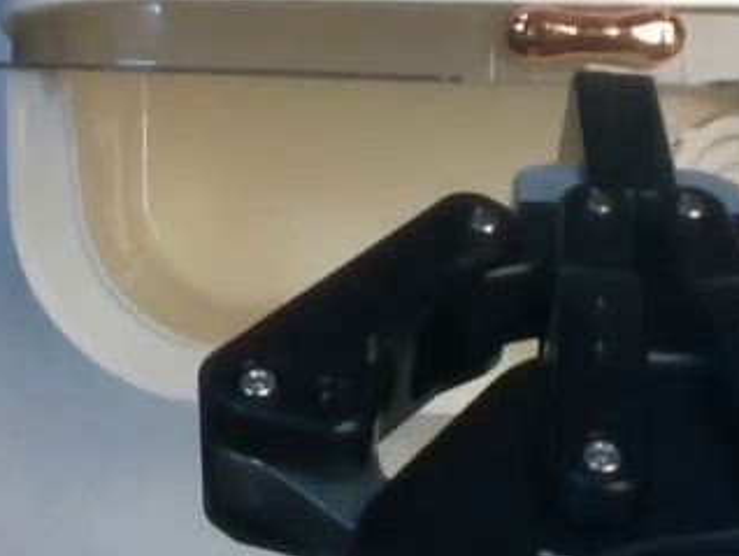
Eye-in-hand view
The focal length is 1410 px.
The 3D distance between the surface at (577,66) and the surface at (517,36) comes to 1.7 cm.
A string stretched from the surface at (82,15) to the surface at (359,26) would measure 7.0 cm.
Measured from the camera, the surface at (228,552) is 62.9 cm away.
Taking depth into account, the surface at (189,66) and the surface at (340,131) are 26.6 cm apart.
